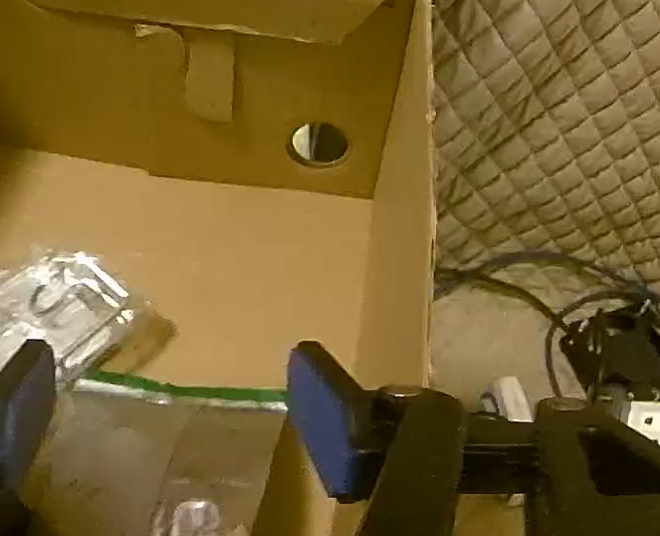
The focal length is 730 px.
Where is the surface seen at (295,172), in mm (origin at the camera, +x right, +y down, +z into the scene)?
(-15, -42, 333)

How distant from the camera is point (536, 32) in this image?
503mm

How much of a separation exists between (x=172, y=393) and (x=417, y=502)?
209mm

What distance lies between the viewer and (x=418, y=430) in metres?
0.092

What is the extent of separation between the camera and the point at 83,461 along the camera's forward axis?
0.744 feet

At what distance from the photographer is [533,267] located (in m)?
0.716

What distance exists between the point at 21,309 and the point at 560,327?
575 mm

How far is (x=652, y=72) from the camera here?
545mm

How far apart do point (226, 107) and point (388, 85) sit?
6.8 cm

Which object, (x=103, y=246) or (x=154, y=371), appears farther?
(x=103, y=246)

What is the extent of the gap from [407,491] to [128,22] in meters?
0.243

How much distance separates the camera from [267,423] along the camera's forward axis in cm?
25.5

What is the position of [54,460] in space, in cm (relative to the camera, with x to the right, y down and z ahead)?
(-8.7, 6.5, 22.7)

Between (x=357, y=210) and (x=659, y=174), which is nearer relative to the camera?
(x=357, y=210)

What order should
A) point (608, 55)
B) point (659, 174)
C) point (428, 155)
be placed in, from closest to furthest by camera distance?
point (428, 155), point (608, 55), point (659, 174)

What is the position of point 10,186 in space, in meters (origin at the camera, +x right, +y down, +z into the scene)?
(-0.148, -0.037, 0.324)

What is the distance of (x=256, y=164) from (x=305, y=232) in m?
0.037

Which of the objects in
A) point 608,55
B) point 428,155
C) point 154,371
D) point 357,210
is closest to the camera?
point 428,155

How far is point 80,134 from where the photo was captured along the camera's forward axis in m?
0.326

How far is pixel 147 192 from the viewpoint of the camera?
33.3 centimetres

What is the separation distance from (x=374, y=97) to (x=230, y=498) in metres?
0.166

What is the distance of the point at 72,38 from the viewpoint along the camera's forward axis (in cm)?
28.0

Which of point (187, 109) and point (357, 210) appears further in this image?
point (357, 210)
